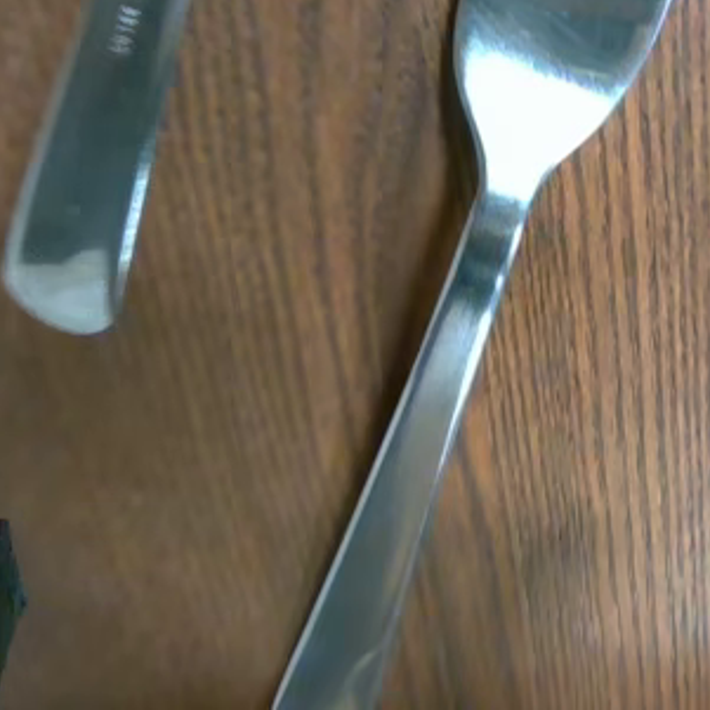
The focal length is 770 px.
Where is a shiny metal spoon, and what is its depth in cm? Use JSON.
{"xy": [81, 204], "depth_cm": 11.4}
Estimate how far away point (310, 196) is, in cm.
11.4
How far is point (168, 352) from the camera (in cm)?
12.5
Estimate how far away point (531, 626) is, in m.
0.138
